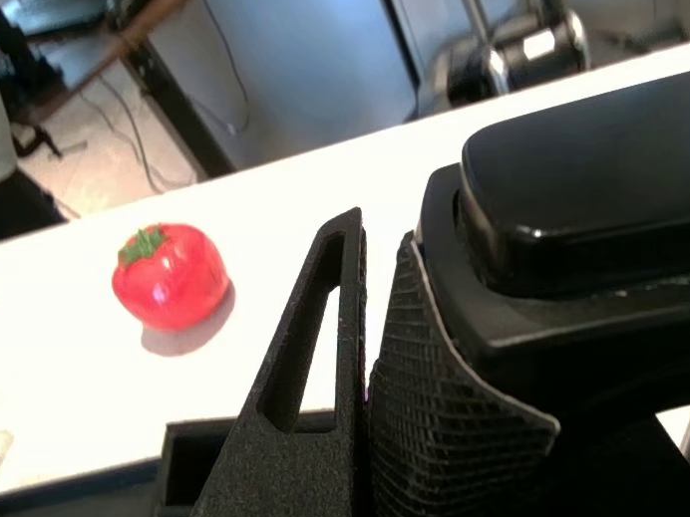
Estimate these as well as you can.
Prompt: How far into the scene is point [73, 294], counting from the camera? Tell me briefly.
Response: Maybe 0.56 metres.

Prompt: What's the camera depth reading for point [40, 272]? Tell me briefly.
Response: The depth is 0.60 metres.

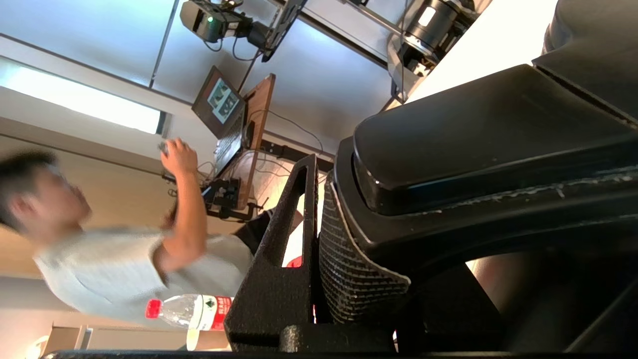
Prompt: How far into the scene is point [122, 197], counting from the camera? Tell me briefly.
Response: Maybe 2.71 metres.

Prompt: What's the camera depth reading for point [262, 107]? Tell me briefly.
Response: The depth is 1.20 metres.

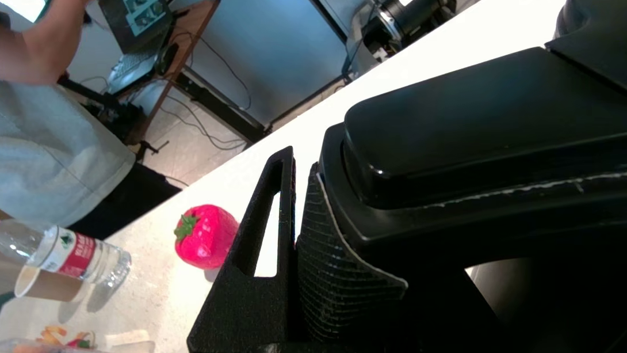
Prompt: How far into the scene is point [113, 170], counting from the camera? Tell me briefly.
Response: Maybe 0.94 metres.

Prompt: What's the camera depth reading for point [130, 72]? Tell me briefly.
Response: The depth is 1.23 metres.

